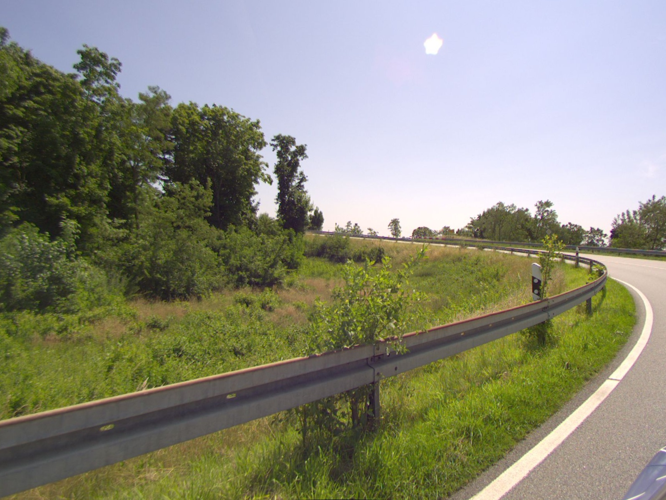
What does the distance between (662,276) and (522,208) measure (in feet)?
161

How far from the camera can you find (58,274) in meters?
18.4

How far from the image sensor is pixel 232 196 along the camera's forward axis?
136 feet

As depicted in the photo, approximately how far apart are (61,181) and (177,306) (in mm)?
11022

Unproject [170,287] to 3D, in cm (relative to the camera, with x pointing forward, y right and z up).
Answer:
(2525, -980, -218)

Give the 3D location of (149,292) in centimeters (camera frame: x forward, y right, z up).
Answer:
(2475, -1085, -240)

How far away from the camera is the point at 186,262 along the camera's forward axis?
28.0 m

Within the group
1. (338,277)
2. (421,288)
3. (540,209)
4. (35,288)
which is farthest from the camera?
(540,209)

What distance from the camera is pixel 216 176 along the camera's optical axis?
41.8 metres

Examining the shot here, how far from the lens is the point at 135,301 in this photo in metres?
23.4

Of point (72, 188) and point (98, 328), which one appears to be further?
point (72, 188)

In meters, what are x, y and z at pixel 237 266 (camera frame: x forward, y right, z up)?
(33.15, -7.65, -1.28)

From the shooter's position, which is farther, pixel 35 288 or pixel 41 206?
pixel 41 206

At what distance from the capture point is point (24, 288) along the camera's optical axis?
664 inches

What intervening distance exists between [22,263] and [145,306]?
20.9 ft

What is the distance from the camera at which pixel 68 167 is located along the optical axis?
83.6ft

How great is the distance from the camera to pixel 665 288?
45.7 ft

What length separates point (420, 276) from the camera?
42759mm

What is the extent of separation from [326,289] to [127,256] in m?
15.2

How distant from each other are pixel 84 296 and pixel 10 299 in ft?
10.6

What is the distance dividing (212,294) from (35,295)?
437 inches

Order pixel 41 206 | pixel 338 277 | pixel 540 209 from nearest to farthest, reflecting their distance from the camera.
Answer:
pixel 41 206 → pixel 338 277 → pixel 540 209

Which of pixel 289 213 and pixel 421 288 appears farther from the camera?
pixel 289 213
